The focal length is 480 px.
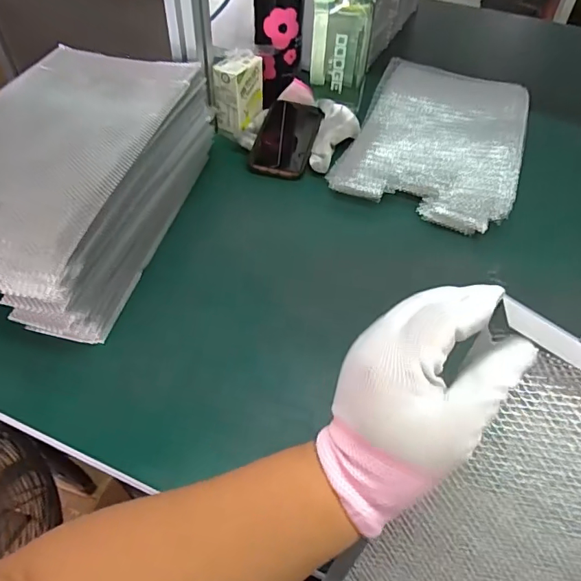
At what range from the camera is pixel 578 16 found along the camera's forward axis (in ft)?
6.718

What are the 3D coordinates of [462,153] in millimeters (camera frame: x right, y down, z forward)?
(221, -176, 617)

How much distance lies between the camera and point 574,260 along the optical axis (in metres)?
0.572

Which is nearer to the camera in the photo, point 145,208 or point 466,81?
point 145,208

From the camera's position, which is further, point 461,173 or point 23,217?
point 461,173

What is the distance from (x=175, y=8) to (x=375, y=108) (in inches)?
11.81

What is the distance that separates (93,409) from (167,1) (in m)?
0.487

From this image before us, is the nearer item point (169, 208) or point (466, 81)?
point (169, 208)

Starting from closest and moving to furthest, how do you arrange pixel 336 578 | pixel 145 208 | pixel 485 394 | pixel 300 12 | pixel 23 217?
pixel 485 394 < pixel 336 578 < pixel 23 217 < pixel 145 208 < pixel 300 12

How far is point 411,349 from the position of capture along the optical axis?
0.238 m

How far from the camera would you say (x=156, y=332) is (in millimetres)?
514

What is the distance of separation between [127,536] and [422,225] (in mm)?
491

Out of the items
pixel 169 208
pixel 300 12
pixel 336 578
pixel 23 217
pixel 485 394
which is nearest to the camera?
pixel 485 394

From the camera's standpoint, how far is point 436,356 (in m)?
0.237

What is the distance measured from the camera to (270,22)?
0.690 m

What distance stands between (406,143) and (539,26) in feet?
2.359

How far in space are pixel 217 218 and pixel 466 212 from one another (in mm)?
313

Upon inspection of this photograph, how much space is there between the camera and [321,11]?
0.670 metres

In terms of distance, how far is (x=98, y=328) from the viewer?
48.9cm

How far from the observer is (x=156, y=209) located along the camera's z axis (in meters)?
0.560

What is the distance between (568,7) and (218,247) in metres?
2.286

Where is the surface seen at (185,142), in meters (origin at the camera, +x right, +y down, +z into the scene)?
(-0.130, -0.183, 0.595)

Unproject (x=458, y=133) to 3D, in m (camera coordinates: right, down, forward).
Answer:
(0.226, -0.211, 0.647)
